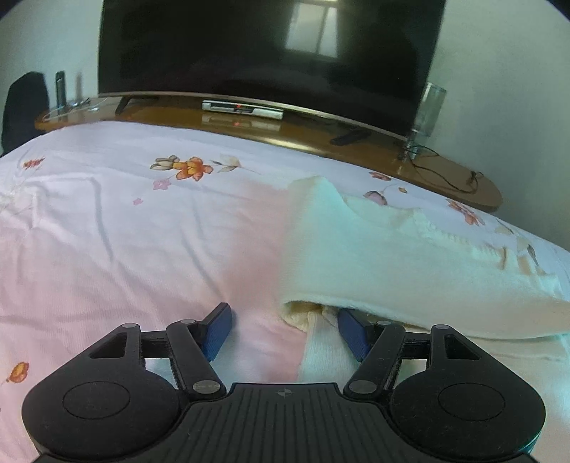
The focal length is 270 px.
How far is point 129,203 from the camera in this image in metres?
0.211

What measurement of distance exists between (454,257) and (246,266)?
0.212 meters

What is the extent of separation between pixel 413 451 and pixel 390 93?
832 millimetres

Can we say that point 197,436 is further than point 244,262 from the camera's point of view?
No

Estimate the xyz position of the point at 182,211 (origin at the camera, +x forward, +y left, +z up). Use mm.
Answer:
(217, 89, 31)

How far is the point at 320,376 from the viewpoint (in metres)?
0.129

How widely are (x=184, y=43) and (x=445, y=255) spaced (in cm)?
93.1

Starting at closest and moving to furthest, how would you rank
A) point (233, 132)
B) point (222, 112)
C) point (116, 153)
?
point (116, 153) → point (233, 132) → point (222, 112)

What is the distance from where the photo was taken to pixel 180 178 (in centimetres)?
25.7

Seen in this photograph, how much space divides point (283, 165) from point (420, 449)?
0.323m

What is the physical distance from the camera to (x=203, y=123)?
0.720 metres

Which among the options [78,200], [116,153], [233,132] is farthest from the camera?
[233,132]

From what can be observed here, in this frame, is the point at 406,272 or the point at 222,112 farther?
the point at 222,112

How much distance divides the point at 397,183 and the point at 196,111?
76.2 cm

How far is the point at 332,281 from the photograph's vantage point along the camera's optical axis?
0.178 metres

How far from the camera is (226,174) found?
0.280 metres

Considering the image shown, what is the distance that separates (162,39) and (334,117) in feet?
2.150

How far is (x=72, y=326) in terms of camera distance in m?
0.117

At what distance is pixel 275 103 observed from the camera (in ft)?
2.430

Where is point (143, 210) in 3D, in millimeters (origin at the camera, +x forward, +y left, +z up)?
(208, 124, 32)

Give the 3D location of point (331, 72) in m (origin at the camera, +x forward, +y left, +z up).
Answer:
(0.650, -0.132, 0.508)

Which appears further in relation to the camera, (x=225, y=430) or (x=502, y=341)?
(x=502, y=341)

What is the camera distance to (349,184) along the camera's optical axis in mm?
322
